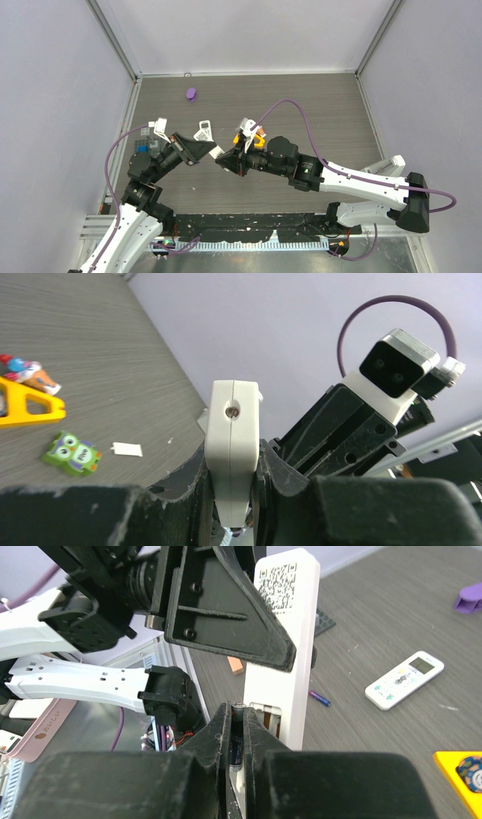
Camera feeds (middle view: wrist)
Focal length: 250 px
In the real scene, the green owl block at (72, 452) and the white remote control at (233, 438) are separated by 0.375 meters, point to point.
In the real scene, the small white cover at (126, 449) and point (293, 459) are separated by 0.390 meters, point to point.
In the real scene, point (377, 429) and point (264, 294) are separated by 0.703 meters, point to point.
In the real scene, point (204, 340) and point (276, 534) are separated by 0.847 meters, point to point.
In the real scene, point (462, 385) and point (376, 313) are separated by 0.324 meters, point to point.
Along the camera's viewing axis, the small white cover at (126, 449) is 0.474 meters out.
Looking at the white remote control at (233, 438) and the green owl block at (72, 452), the camera sits closer to the white remote control.
